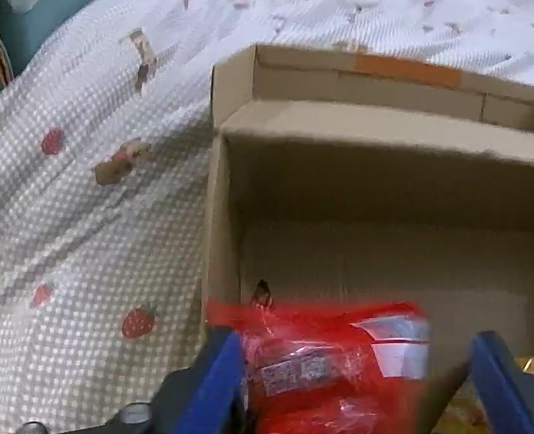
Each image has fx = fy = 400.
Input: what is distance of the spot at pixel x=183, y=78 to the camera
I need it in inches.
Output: Approx. 14.9 in.
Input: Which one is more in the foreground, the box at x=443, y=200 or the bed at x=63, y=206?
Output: The box.
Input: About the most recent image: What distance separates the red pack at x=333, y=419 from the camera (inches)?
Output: Approx. 4.7 in.
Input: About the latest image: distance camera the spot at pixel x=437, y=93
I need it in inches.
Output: Approx. 12.6 in.
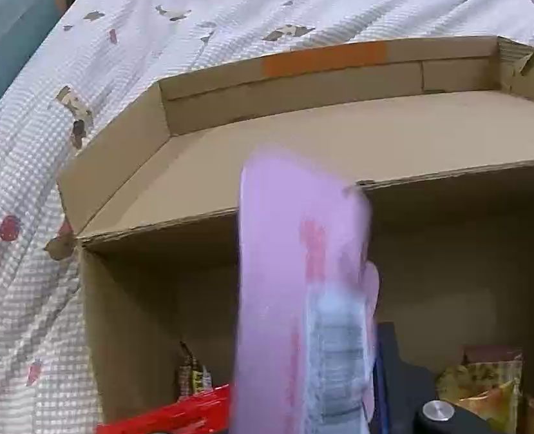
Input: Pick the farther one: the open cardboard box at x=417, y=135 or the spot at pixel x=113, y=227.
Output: The open cardboard box at x=417, y=135.
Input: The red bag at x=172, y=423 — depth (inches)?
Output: Approx. 5.5 in.
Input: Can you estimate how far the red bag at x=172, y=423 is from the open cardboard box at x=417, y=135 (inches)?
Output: Approx. 6.9 in.
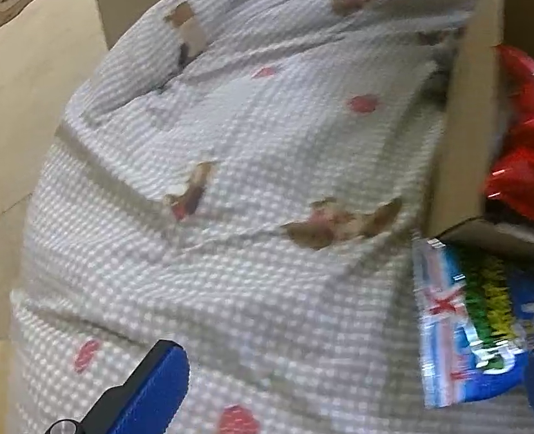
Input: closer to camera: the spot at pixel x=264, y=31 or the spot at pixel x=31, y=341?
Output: The spot at pixel x=31, y=341.
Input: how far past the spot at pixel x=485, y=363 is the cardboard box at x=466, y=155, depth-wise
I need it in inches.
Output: Approx. 1.4 in.
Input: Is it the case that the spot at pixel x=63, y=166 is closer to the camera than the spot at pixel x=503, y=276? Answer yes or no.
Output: No.
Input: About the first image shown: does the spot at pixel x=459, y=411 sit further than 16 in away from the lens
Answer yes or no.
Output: No.
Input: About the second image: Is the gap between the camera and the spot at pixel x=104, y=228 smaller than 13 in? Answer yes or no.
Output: Yes.
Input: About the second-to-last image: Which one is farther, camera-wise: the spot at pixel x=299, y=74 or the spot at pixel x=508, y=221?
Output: The spot at pixel x=299, y=74.
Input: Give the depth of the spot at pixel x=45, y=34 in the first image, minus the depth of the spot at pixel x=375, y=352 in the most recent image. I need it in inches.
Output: 5.2 in.
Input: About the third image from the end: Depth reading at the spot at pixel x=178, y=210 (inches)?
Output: Approx. 12.2 in.
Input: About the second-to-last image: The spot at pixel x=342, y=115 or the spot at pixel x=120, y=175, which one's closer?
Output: The spot at pixel x=120, y=175.
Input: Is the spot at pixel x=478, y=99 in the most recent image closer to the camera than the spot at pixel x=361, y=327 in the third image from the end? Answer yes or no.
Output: No.
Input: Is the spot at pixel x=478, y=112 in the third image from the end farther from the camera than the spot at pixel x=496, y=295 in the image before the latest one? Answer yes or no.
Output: Yes.
